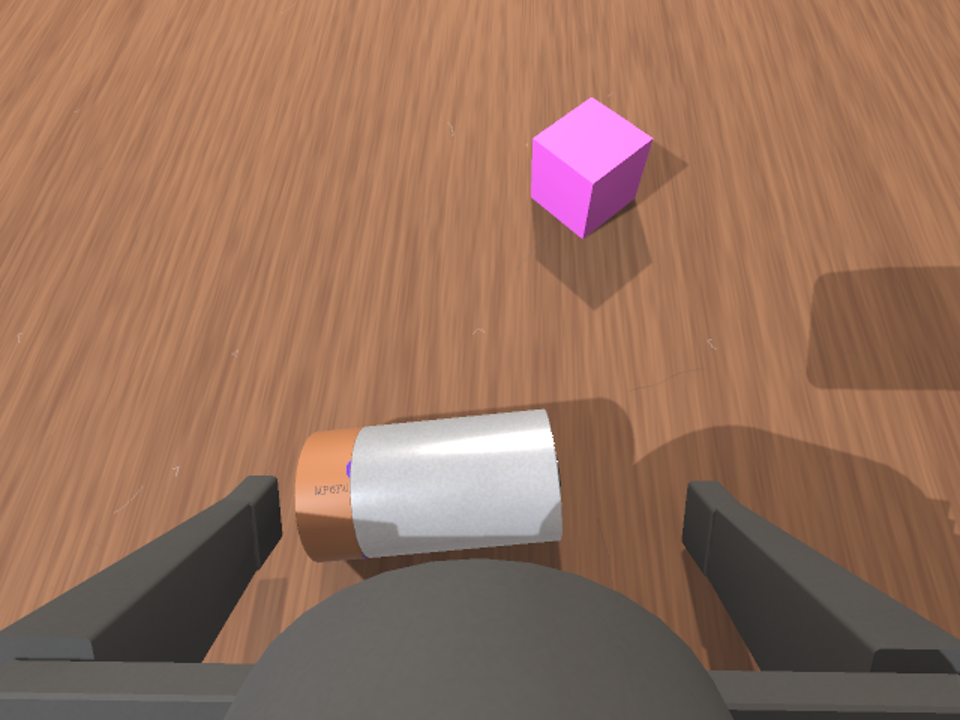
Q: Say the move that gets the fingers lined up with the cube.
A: 3.3 centimetres right, then 9.2 centimetres up.
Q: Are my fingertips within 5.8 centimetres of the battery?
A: Yes.
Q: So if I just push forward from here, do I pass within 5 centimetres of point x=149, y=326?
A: No.
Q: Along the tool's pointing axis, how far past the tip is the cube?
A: 4.7 centimetres.
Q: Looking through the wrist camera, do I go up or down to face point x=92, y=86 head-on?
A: Up.
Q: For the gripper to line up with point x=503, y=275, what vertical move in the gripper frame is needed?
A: 5.8 centimetres up.
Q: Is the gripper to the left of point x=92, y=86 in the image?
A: No.
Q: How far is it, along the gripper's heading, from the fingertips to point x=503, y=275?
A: 5.7 centimetres.
